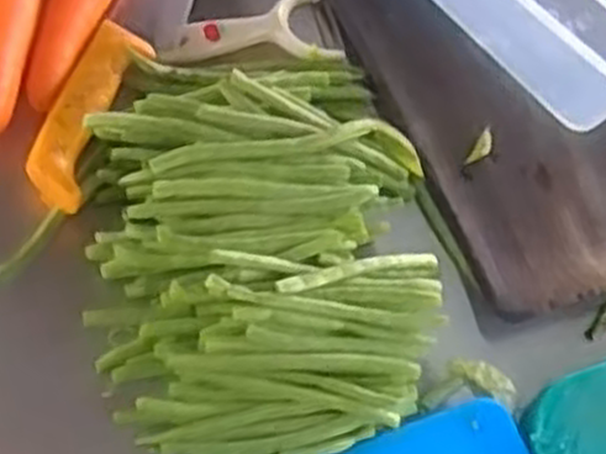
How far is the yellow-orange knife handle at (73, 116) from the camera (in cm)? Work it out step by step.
Opposite edges: (128, 30), (41, 203)
Real size ≈ 12.3 cm
Apparent size = √((128 − 41)² + (203 − 30)²) = 194 px
Focal length ≈ 940 px
Depth = focal length × real size ÷ apparent size = 940 × 12.3 ÷ 194 = 59.6 cm
